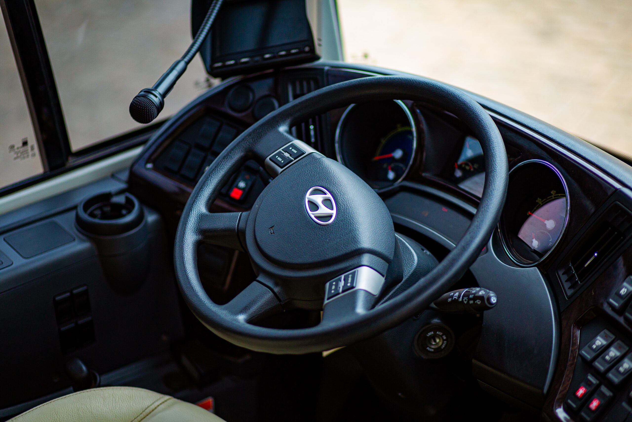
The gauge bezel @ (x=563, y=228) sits 101.2 cm from the camera.
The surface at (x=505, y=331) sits 102.4 cm from the camera.
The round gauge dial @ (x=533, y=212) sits 107.7 cm from the camera.
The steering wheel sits 96.5 cm from the camera.
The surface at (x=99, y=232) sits 130.3 cm from the camera.
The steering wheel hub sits 96.5 cm from the camera.
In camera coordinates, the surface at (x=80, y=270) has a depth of 129.5 cm.
